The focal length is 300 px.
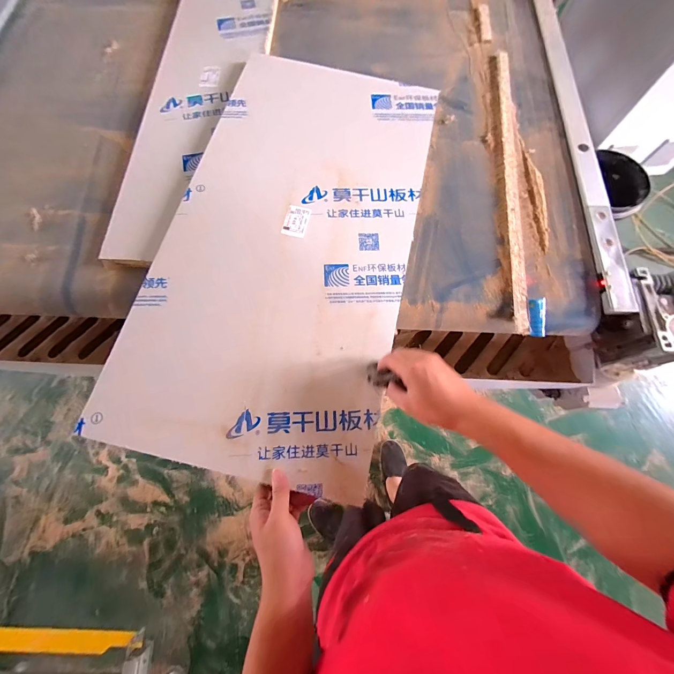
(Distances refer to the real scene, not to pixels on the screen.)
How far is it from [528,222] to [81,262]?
31.65 inches

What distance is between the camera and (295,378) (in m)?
0.446

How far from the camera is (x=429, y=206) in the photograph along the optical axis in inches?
21.93

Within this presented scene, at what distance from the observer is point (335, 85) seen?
60.8cm

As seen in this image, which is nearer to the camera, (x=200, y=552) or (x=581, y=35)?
(x=200, y=552)

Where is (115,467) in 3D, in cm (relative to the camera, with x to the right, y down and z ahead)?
(-94.2, 55.5, 127.7)

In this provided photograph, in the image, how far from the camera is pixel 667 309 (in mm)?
475

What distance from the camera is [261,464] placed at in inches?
15.98

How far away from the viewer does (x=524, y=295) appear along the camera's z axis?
19.34 inches

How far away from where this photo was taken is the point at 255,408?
428 millimetres

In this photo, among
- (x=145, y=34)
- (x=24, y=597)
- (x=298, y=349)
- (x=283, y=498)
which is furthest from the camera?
(x=24, y=597)

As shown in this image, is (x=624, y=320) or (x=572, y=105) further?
(x=572, y=105)

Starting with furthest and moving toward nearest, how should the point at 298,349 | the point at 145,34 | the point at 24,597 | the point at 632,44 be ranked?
the point at 632,44 > the point at 24,597 > the point at 145,34 > the point at 298,349

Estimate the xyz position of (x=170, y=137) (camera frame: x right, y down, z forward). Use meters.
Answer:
(-0.328, -0.393, 0.592)

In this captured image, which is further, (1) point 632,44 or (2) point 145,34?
(1) point 632,44

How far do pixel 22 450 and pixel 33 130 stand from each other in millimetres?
1329

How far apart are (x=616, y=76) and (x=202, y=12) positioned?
6.019ft

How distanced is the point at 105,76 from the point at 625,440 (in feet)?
7.009

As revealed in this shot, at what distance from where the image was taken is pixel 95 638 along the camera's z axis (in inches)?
32.95

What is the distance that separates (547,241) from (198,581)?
1582mm

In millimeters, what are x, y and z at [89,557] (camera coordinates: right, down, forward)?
(-977, 872, 1187)

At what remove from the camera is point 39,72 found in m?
0.665

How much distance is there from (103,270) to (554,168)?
0.852 m
